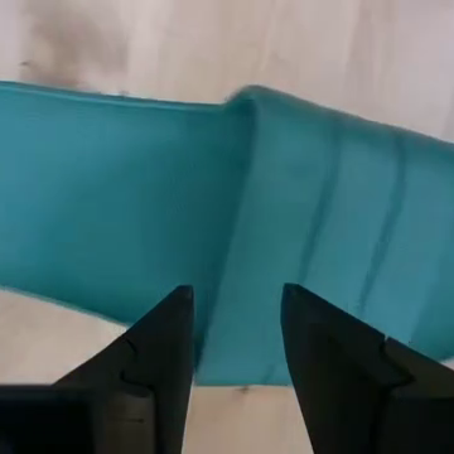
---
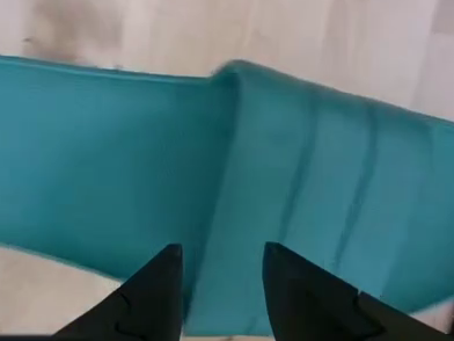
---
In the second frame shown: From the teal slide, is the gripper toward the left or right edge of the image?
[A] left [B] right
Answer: [B] right
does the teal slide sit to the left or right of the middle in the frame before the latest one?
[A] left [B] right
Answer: [A] left
